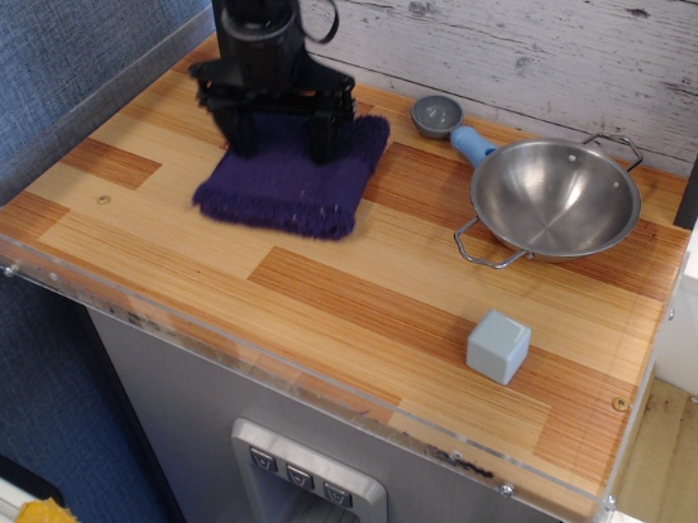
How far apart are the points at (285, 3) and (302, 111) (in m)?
0.073
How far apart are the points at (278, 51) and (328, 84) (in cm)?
3.8
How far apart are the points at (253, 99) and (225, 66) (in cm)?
2.6
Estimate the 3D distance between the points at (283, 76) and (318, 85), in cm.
2.1
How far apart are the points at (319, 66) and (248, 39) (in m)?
0.060
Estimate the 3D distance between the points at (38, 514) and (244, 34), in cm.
26.5
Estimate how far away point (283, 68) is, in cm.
45.5
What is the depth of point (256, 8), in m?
0.424
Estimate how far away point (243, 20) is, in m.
0.432
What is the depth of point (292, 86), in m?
0.467
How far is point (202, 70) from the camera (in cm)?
48.0
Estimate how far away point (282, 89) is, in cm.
46.7
